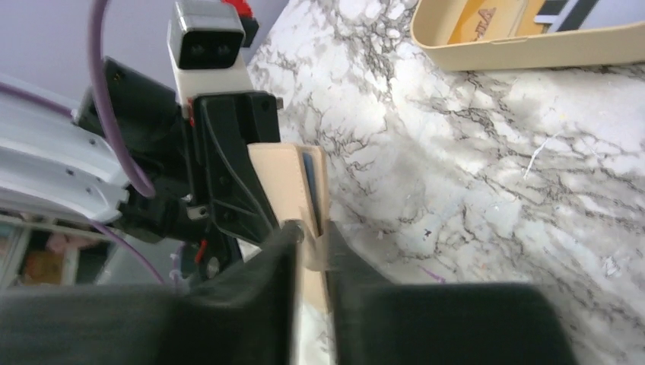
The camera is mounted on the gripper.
For a robot that picked up the tray at pixel (532, 43), which way would it carry it to reach the card holder at pixel (281, 182), left or right in the frame?
Left
Would the fingertips overshoot the level of the card holder at pixel (281, 182) were the gripper moved 3 cm forward along its axis? Return a boolean.
False
Considering only the vertical axis of the image, is the card holder at pixel (281, 182) down or up from the tray at pixel (532, 43)?
Down
